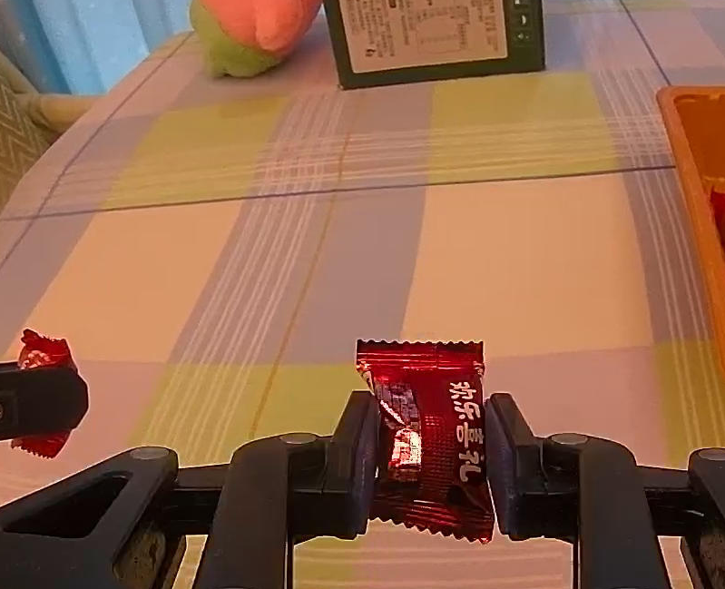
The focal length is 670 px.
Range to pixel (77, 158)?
~66.8 cm
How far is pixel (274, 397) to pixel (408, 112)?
~32.1 cm
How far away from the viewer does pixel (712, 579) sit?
~6.9 cm
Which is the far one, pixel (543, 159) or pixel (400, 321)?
pixel (543, 159)
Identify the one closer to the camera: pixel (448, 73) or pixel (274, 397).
pixel (274, 397)
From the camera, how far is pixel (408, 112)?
~59.7 cm
